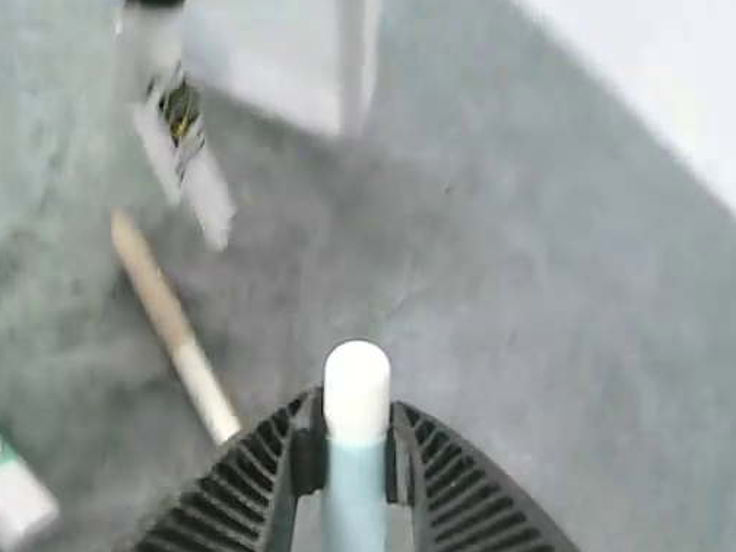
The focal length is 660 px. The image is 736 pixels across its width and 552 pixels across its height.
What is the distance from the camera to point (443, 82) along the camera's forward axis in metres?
0.397

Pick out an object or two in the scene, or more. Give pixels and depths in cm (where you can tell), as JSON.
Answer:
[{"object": "light blue pen", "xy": [357, 520], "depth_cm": 12.4}, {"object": "marker", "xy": [170, 102]}, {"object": "pencil", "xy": [170, 327], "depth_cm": 26.9}]

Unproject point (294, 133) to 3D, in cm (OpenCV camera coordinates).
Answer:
(-3.7, -7.2, 34.1)

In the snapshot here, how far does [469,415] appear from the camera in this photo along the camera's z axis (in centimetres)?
28.8

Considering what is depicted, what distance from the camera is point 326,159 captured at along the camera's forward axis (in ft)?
1.111

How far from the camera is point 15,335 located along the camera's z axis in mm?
257

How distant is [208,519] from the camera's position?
0.093m

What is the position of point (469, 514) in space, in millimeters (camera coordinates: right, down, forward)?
(15, 35, 95)

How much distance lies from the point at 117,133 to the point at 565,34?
0.990 ft

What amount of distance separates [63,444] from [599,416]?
22.9 cm

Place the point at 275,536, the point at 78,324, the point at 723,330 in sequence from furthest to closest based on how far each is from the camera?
the point at 723,330 > the point at 78,324 > the point at 275,536

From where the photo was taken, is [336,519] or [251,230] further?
[251,230]

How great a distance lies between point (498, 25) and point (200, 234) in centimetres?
26.2

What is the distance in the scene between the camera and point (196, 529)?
9.3 cm

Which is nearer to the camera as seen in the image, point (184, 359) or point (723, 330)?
point (184, 359)

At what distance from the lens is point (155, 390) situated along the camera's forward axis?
0.259 metres

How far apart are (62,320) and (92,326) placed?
1.1 cm

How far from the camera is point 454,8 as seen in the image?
437mm
